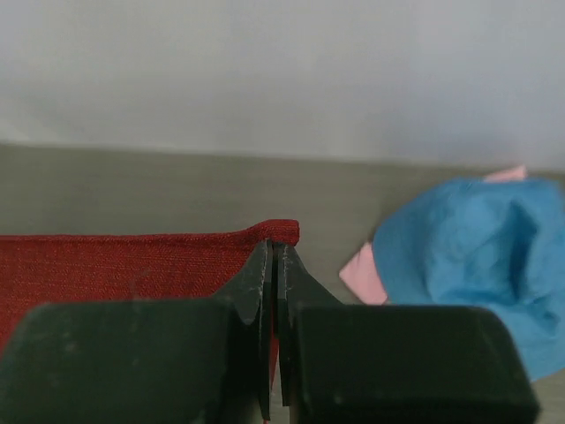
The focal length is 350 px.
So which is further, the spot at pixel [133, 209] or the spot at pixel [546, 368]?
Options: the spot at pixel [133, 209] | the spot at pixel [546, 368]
the spot at pixel [133, 209]

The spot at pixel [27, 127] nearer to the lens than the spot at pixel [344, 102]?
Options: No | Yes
No

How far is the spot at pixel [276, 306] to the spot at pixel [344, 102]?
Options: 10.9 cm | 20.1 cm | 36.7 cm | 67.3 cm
36.7 cm

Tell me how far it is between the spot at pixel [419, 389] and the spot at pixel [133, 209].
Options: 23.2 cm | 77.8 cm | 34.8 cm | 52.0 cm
52.0 cm

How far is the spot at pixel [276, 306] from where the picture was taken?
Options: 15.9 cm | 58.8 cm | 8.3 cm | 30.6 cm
8.3 cm

